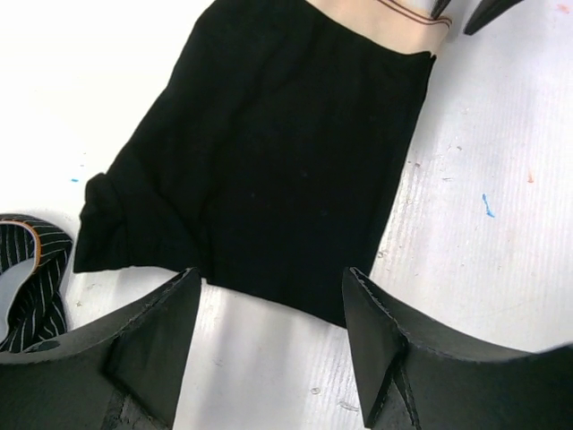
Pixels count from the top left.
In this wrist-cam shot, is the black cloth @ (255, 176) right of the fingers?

Nope.

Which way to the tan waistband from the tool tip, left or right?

Right.

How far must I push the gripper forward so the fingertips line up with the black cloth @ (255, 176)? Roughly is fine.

86 mm.

